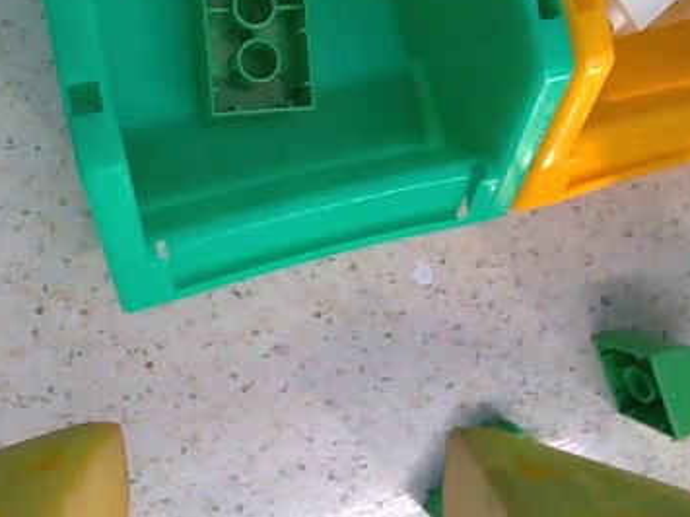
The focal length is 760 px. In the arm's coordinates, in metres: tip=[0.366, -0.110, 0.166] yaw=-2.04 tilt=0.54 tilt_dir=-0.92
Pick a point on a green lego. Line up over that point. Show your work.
Green lego: pixel (669, 385)
Where the gripper would land: (167, 301)
Offset right in the picture ≈ 0.162 m
Offset up in the picture ≈ -0.029 m
Picture right, in the arm's axes = (cos(yaw), sin(yaw)) = (cos(-2.04), sin(-2.04)) = (-0.452, -0.892)
Picture up, in the arm's axes = (-sin(yaw), cos(yaw)) = (0.892, -0.452)
Move = offset right × picture right + offset up × picture up = 0.162 × (-0.452, -0.892) + (-0.029) × (0.892, -0.452) = (-0.099, -0.131) m
New position = tip + move = (0.366, -0.110) + (-0.099, -0.131) = (0.267, -0.241) m
Length of the move = √((-0.099)² + (-0.131)²) = 0.164 m
Lined up already (within 0.02 m)? 0.164 ≥ 0.02, so no
